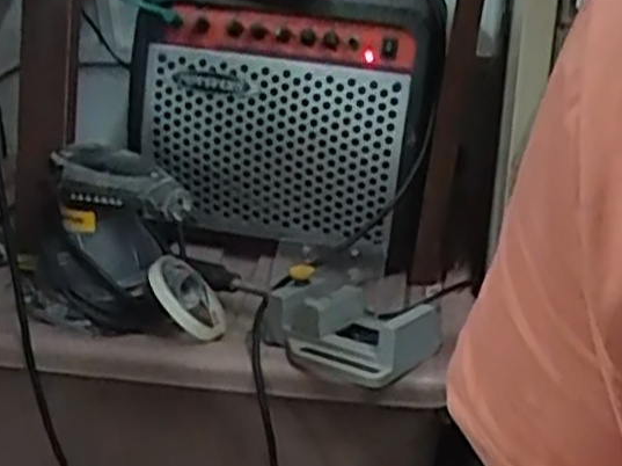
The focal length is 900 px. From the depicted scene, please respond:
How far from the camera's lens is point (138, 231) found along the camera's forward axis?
817mm

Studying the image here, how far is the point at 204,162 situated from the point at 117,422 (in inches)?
10.79

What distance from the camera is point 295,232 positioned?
0.927m

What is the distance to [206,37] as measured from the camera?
86.2cm

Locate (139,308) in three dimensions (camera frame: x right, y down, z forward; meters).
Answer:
(-0.155, 0.069, 0.813)

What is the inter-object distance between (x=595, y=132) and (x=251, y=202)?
2.223 ft

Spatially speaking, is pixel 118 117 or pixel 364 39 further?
pixel 118 117

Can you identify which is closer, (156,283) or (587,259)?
(587,259)

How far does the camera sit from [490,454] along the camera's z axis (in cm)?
41.1

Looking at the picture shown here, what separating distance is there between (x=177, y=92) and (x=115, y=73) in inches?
11.10

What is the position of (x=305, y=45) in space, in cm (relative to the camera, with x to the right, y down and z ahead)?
(-0.6, -17.6, 85.3)

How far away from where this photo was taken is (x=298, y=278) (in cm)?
81.0

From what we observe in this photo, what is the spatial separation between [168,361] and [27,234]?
0.727 feet

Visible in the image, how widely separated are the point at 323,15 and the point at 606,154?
0.608 meters

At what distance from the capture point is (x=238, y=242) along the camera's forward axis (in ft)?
3.130

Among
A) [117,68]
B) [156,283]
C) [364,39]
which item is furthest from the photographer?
[117,68]

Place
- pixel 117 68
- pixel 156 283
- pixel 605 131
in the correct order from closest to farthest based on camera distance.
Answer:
pixel 605 131 → pixel 156 283 → pixel 117 68

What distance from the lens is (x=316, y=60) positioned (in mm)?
864

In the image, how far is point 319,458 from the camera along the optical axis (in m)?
0.806

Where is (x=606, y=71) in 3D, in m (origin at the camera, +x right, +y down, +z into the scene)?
(0.090, -0.049, 0.276)

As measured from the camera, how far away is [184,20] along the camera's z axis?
84.5 cm

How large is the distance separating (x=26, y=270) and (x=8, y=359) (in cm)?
12.2
